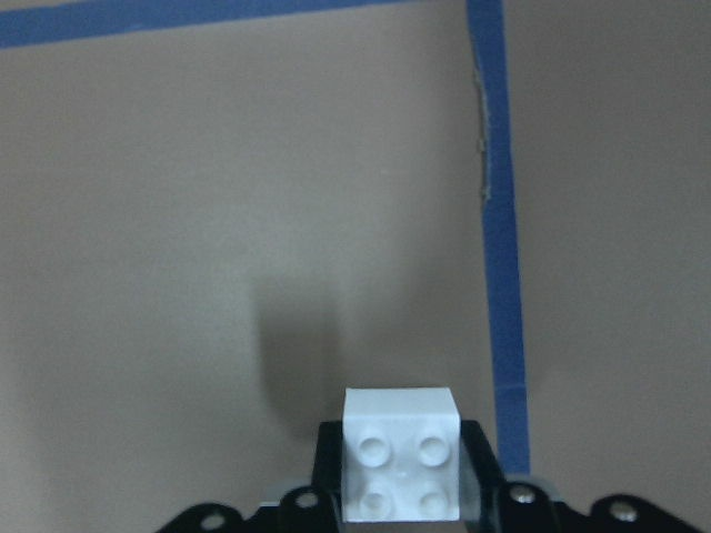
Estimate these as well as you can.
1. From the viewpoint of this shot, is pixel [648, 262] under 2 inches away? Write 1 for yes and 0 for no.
0
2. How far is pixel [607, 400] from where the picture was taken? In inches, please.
6.3 inches
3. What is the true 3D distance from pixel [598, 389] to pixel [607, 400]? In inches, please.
0.2 inches
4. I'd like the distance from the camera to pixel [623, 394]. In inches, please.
6.3 inches
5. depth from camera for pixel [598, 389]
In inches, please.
6.3 inches
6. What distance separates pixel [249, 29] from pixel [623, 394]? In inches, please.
6.1 inches
